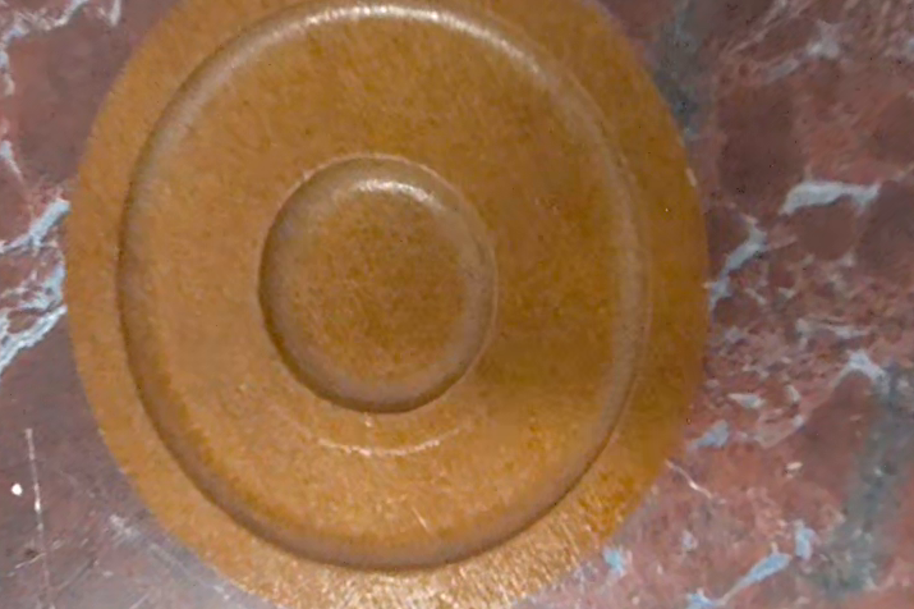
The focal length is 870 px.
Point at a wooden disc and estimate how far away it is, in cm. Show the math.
Location: (387, 236)
Opposite edges: (68, 275), (703, 275)
Size in pixels = 703 - 68 = 635 px
True size ≈ 10.7 cm
Distance = focal length × true size / size in pixels = 870 × 10.7 / 635 = 14.7 cm
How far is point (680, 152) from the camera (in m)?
0.133
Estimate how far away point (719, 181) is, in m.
0.143
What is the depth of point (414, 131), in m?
0.143
